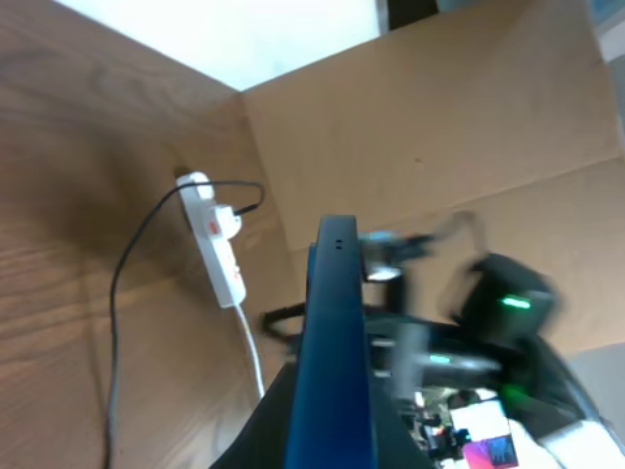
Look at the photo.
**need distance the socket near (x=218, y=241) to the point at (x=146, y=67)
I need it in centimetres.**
27.9 cm

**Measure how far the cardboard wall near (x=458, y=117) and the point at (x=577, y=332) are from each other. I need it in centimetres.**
55.5 cm

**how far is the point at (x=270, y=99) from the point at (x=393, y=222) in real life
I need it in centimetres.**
41.4 cm

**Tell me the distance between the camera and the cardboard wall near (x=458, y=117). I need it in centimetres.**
91.3 cm

